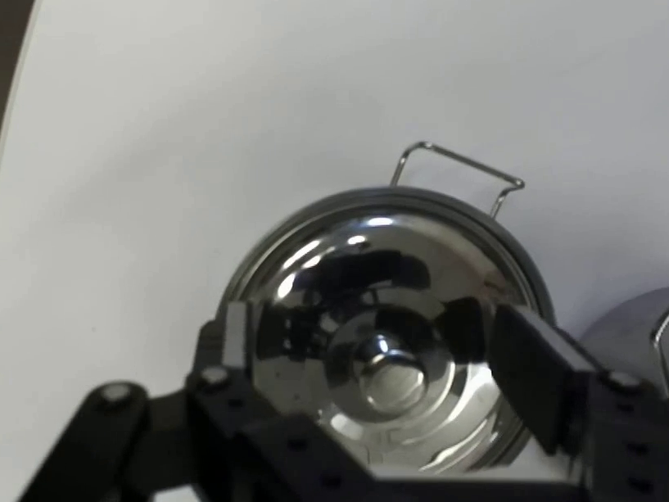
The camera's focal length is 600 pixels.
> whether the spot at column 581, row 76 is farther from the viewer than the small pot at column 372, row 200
yes
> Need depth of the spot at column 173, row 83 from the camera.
205 mm
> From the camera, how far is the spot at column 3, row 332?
210 mm
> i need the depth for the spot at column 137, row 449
98 mm
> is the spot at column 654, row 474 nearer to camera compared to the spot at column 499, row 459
yes
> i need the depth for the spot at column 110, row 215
208 mm
